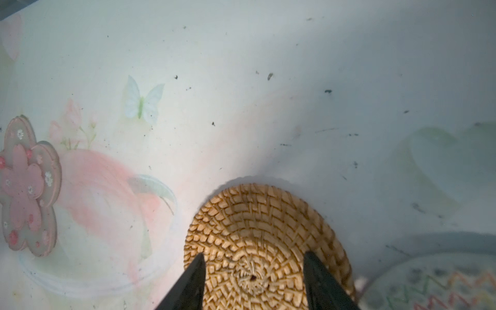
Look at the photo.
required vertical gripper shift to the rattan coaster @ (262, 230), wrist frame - 0.7 centimetres up
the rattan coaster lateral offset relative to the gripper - 0.7 centimetres to the right
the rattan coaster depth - 10.3 centimetres
